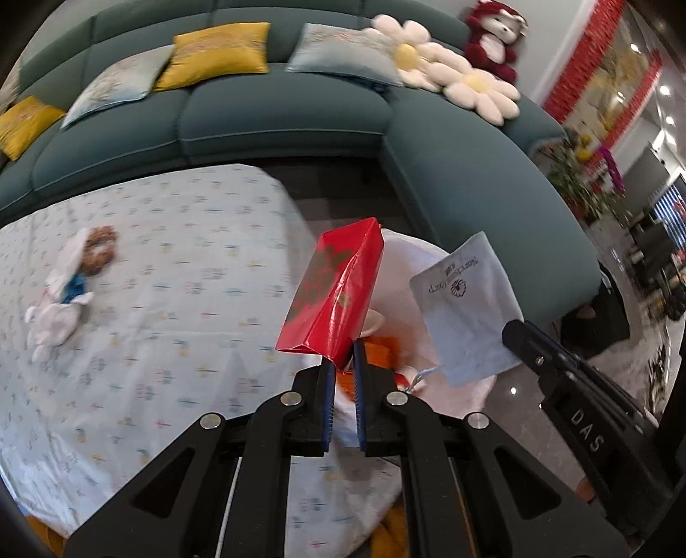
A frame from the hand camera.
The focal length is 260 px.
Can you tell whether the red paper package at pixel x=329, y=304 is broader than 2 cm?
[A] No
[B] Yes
[B]

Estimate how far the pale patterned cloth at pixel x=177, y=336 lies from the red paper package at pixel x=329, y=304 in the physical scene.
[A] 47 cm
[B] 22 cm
[B]

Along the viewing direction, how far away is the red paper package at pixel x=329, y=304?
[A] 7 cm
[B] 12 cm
[B]

